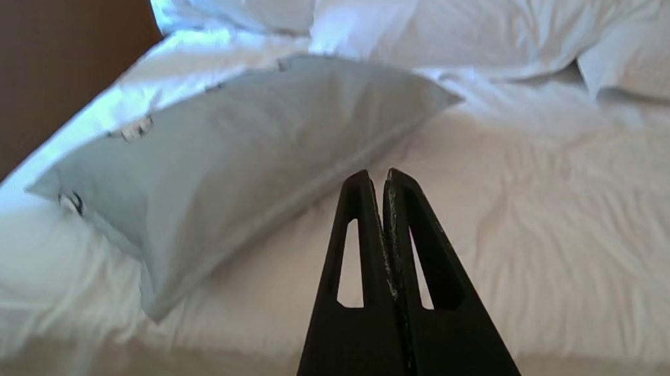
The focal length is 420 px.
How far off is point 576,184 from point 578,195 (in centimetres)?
3.0

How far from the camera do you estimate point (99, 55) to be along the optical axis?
220.8cm

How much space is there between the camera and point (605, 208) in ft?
2.062

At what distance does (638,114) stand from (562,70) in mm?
211

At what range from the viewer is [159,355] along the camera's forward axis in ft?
1.735

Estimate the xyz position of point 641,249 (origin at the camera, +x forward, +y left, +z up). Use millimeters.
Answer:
(560, -424, -85)

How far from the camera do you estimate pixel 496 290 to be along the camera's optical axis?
0.516m

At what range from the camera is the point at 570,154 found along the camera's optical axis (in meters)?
0.748

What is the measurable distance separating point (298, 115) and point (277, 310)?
0.258m

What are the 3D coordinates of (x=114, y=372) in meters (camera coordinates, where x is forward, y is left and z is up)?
(0.553, 0.290, -0.243)

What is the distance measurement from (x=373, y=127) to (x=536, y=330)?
353 millimetres

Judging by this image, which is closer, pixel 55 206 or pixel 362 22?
pixel 55 206

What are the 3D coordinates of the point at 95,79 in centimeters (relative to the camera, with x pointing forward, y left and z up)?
(217.5, 120.6, 54.8)

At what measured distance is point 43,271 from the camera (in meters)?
0.566

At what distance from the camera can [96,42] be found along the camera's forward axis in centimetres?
217.2

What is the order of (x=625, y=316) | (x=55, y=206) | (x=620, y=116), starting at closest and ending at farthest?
(x=625, y=316) → (x=55, y=206) → (x=620, y=116)

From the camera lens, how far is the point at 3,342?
55.8 cm

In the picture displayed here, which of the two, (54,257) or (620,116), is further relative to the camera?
(620,116)

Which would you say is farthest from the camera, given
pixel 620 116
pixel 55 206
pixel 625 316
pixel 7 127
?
pixel 7 127

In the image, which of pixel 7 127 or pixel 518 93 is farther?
pixel 7 127

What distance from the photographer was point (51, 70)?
187.9cm

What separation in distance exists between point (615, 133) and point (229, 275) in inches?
30.12

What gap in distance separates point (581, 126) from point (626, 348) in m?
0.500
